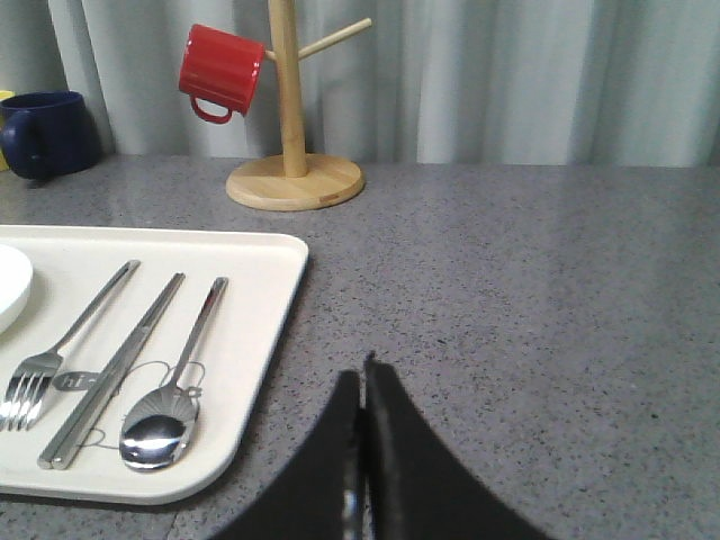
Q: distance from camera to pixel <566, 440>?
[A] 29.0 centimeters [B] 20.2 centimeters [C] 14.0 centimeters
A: A
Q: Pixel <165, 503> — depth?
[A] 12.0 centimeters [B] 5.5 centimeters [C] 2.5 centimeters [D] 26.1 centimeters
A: D
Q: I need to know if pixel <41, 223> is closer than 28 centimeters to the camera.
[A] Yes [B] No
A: B
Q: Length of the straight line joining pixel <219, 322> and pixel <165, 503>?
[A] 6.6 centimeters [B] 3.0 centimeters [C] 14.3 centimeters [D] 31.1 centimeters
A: C
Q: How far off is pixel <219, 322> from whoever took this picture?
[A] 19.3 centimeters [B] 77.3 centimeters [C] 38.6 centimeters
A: C
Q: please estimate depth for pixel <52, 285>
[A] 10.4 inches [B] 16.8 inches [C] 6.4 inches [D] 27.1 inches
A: B
